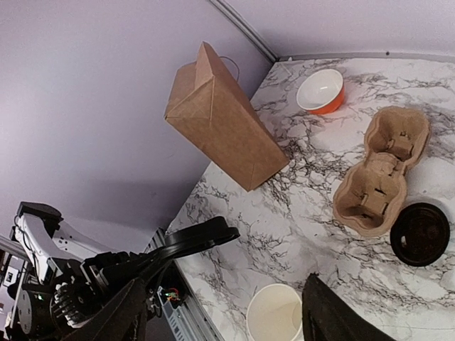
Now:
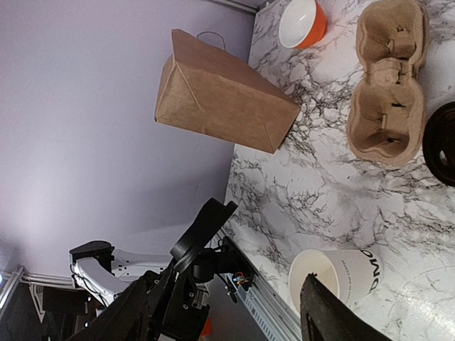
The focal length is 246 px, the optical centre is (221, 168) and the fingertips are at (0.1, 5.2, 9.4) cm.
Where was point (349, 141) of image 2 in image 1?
[333, 205]
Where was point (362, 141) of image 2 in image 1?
[343, 209]
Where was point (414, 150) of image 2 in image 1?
[385, 229]
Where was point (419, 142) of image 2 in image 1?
[391, 224]
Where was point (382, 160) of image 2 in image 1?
[358, 229]
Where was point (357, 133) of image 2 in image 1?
[342, 202]
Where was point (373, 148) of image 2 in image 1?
[352, 218]
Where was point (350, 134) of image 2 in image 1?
[336, 200]
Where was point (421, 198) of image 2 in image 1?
[376, 268]
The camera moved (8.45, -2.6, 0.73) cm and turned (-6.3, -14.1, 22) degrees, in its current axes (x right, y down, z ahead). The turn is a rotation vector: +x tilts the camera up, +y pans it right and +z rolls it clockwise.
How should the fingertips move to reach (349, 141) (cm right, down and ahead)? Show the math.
Same point in image 1: (333, 205)
Lens distortion: large, but it has little effect on this depth
With the camera's turn undone = (333, 205) rotated by (6.3, 14.1, -22) degrees = (417, 117)
Parallax in x = 417 − 349 = 68 px
Pixels from centre = 417 − 221 = 196 px
Depth = (focal length × move right − pixels from centre × move ahead) / parallax = (246 × 8.45 − 196 × 0.73) / 68 = (2078.7 − 143.08) / 68 = 1935.62 / 68 = 28.5 cm
Right of the camera ≈ 16.4 cm
Down from the camera ≈ -3.4 cm
Offset = (right, down, depth) − fingertips = (16.4, -3.4, 28.5) − (0.1, 5.2, 9.4) = (16.3, -8.6, 19.1) cm
Between the fingers? no
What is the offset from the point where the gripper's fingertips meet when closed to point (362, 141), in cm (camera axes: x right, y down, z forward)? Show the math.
Same point in image 1: (343, 209)
Lens distortion: large, but it has little effect on this depth
With the camera's turn undone = (343, 209) rotated by (6.3, 14.1, -22) degrees = (432, 117)
Parallax in x = 432 − 362 = 70 px
Pixels from centre = 432 − 221 = 211 px
Depth = (focal length × move right − pixels from centre × move ahead) / parallax = (246 × 8.45 − 211 × 0.73) / 70 = (2078.7 − 154.03) / 70 = 1924.67 / 70 = 27.5 cm
Right of the camera ≈ 17.8 cm
Down from the camera ≈ -3.5 cm
Offset = (right, down, depth) − fingertips = (17.8, -3.5, 27.5) − (0.1, 5.2, 9.4) = (17.7, -8.7, 18.1) cm
Between the fingers? no
